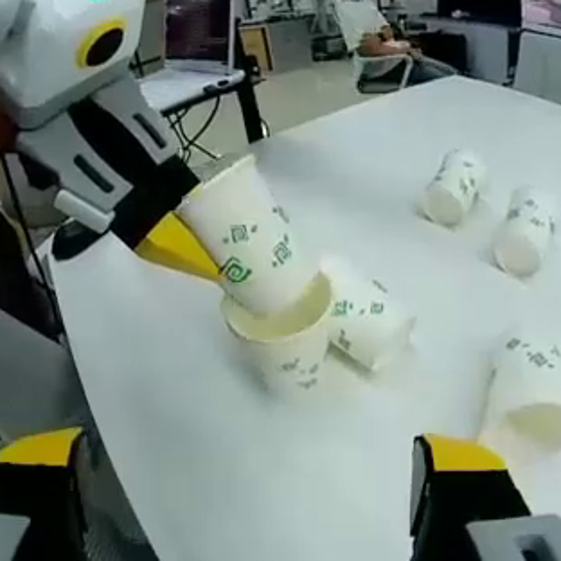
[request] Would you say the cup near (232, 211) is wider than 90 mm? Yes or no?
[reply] No.
